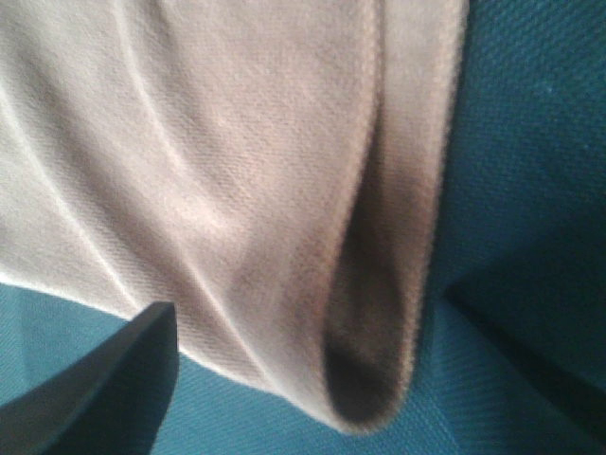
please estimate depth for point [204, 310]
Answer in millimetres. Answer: 160 millimetres.
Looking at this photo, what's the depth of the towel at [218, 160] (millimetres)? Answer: I'd estimate 143 millimetres.
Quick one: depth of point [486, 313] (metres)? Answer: I'd estimate 0.118 metres.
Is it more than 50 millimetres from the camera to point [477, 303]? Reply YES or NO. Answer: YES
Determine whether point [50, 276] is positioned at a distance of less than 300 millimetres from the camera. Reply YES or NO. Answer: YES
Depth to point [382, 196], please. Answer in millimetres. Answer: Roughly 122 millimetres.
